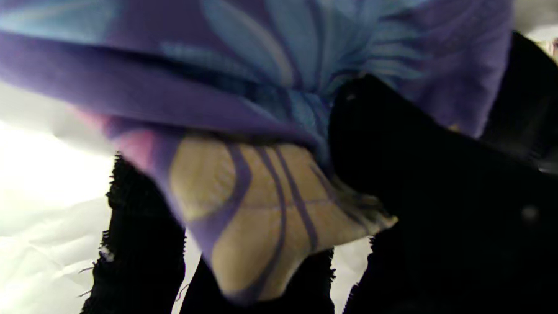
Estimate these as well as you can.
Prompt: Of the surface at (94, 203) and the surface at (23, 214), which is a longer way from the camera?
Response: the surface at (94, 203)

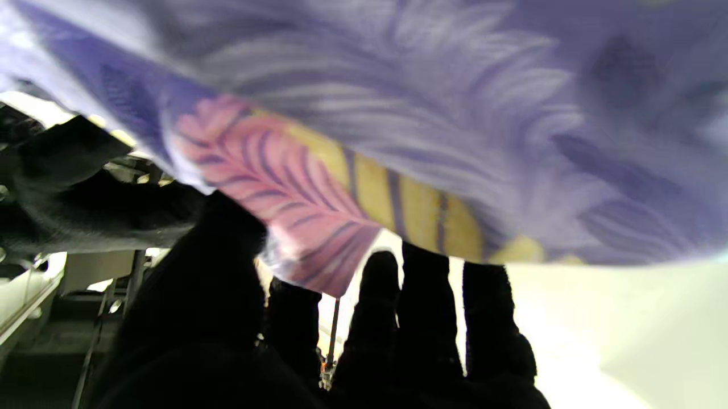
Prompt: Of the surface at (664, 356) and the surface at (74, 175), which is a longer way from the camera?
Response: the surface at (664, 356)

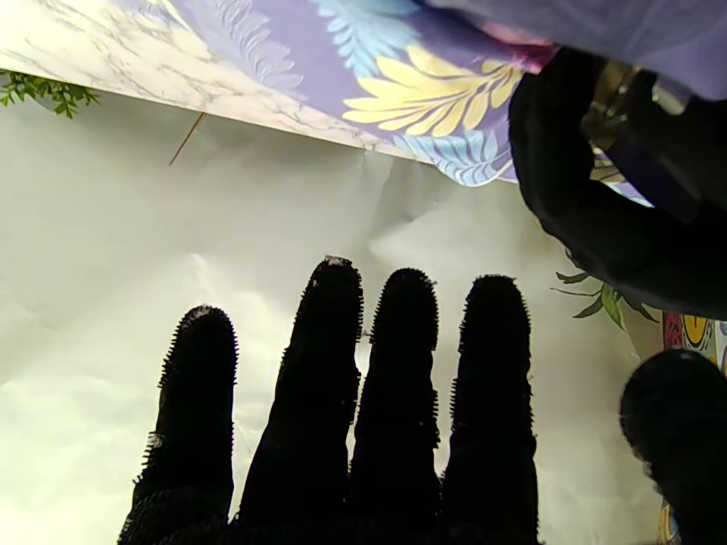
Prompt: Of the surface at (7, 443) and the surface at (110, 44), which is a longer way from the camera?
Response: the surface at (7, 443)

